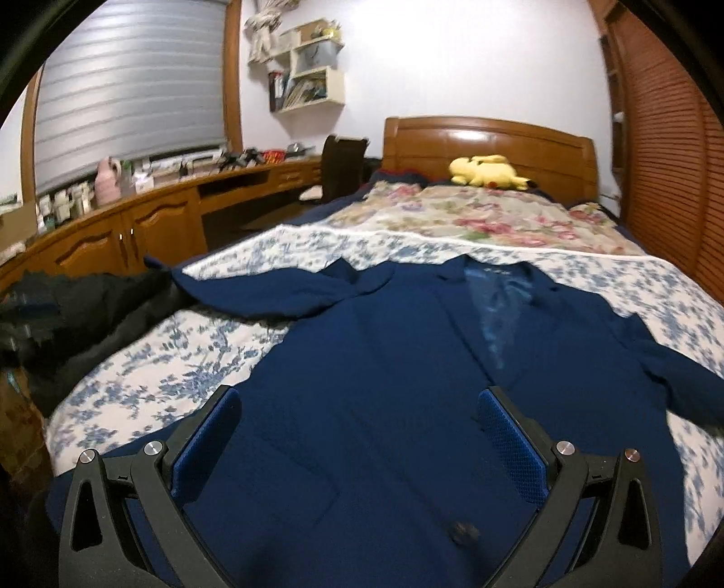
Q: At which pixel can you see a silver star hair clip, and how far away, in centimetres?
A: I don't see the silver star hair clip anywhere in the frame.
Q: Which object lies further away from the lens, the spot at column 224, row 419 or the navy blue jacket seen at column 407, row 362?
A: the navy blue jacket seen at column 407, row 362
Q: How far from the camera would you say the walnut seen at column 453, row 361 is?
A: I don't see the walnut anywhere in the frame.
